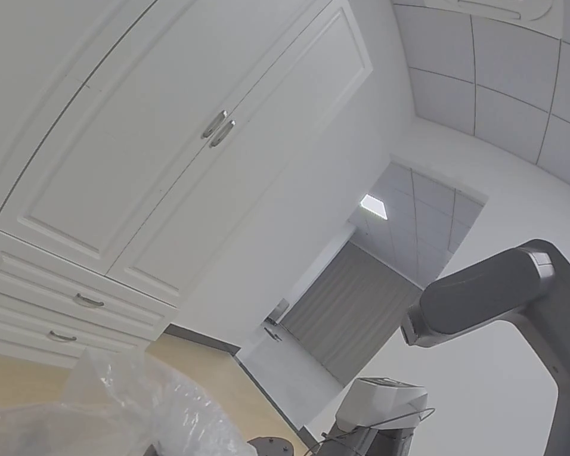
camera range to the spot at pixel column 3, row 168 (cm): 53.6
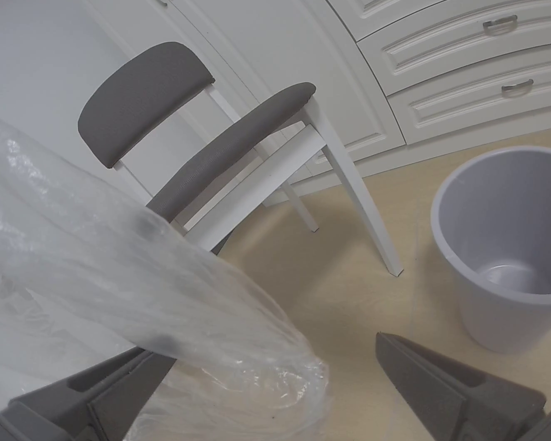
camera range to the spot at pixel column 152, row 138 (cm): 101.0
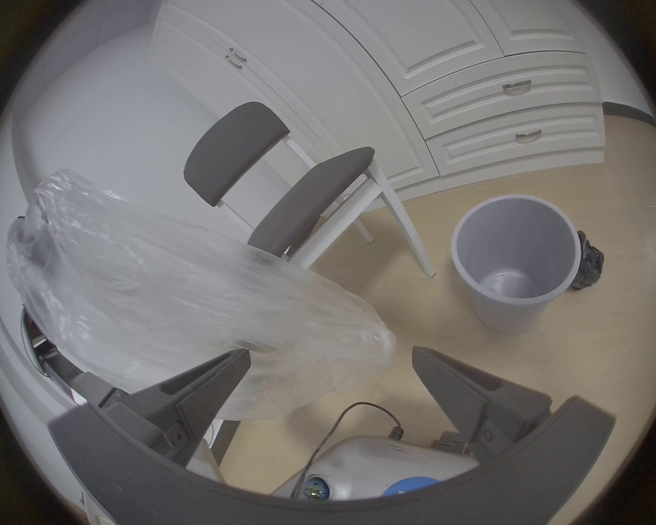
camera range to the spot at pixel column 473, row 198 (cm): 56.4
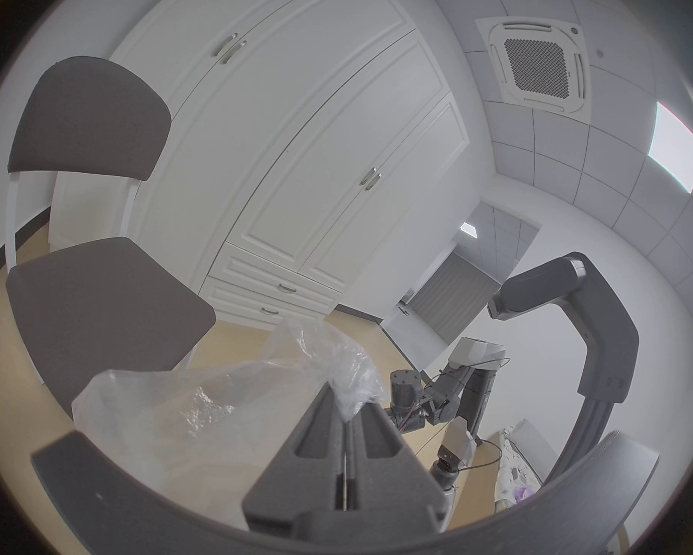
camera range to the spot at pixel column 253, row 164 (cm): 63.0
